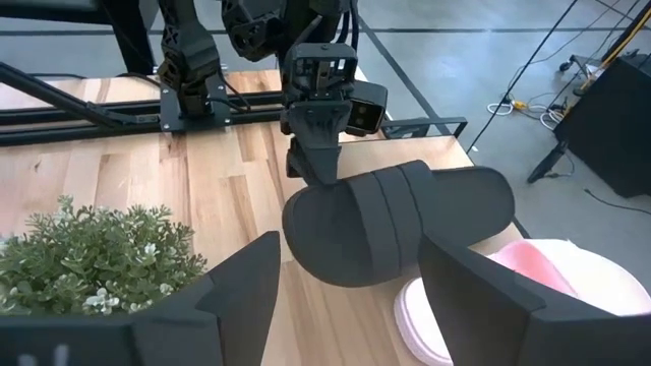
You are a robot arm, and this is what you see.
If a laser pointer held at the pink slide @ (561, 265) put its dot on the black slide @ (356, 220), in which direction across the image was it shining, left or right? Format: JSON

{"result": "left"}

After a horizontal flip of the picture, would the pink slide @ (561, 265) sit further to the right or left than the black slide @ (356, 220)? Format: JSON

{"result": "left"}

